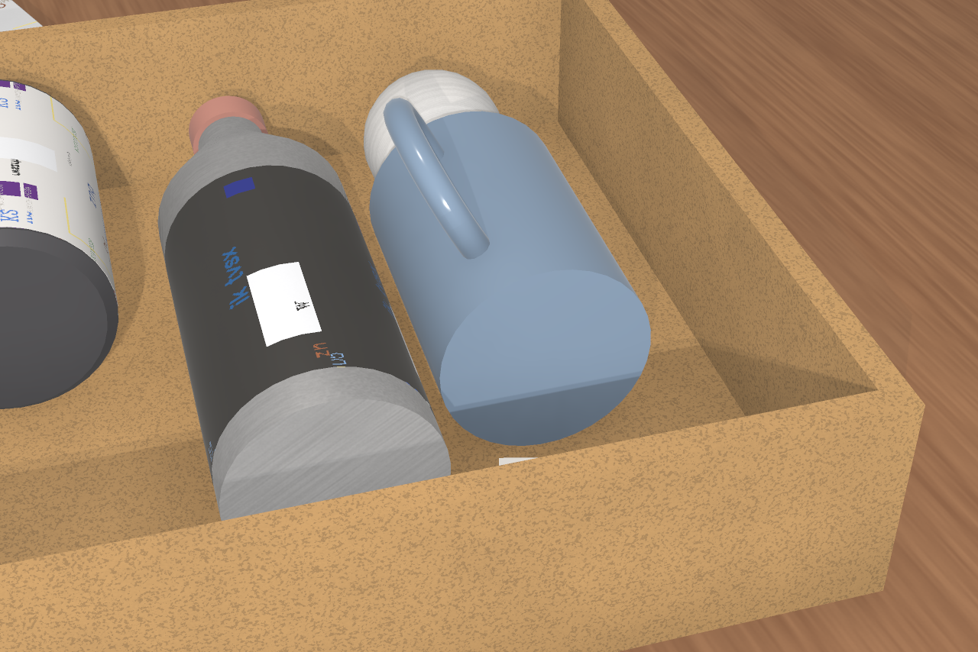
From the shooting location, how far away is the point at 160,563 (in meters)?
0.39

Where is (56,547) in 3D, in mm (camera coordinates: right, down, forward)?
(-135, 69, 487)

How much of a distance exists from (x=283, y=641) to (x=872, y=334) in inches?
10.53

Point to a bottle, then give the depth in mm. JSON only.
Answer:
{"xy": [286, 325], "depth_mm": 464}

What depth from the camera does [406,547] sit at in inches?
15.98

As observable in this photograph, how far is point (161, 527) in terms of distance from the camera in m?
0.49

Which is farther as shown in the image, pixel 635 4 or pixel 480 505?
pixel 635 4

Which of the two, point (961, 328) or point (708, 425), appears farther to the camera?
point (961, 328)

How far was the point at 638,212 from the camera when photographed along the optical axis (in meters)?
0.61

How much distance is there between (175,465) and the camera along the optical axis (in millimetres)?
516

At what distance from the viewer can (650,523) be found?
1.402ft

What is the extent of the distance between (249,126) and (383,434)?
0.20 metres

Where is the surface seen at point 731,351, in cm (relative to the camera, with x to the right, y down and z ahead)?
(8.4, 0.9, 53.8)

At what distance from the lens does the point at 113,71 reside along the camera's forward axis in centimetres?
61.9

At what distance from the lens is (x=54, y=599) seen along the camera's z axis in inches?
15.04

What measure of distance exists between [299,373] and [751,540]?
0.452ft

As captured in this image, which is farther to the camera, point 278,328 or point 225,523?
point 278,328

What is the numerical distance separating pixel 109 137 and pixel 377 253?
0.12m
